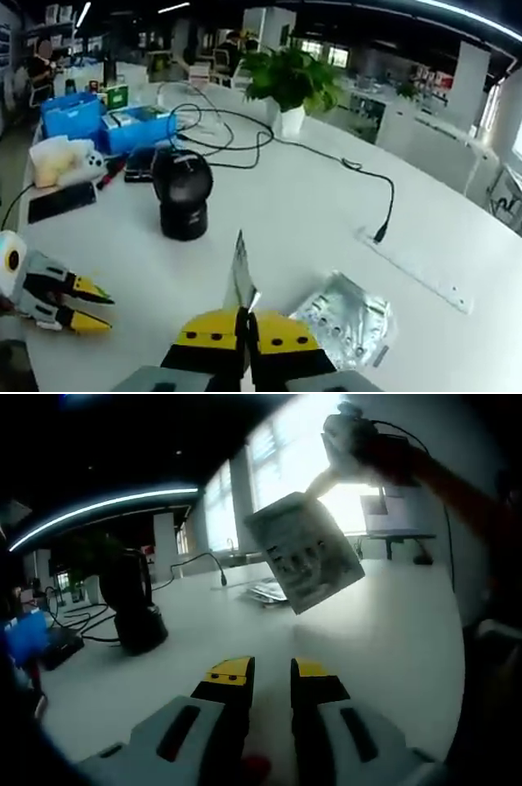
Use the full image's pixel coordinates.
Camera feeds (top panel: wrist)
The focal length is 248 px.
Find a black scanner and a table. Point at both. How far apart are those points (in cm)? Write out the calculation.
Black scanner: at (182, 190), depth ≈ 34.6 cm
Table: at (312, 205), depth ≈ 51.7 cm
Gap across the image ≈ 23.0 cm
Depth gap = 51.7 - 34.6 = 17.1 cm
Straight-line distance = √(gap across the image² + depth gap²) = √(23.0² + 17.1²) = 28.7 cm
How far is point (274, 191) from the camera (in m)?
0.545
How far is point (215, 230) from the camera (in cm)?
41.7
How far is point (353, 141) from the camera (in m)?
0.938
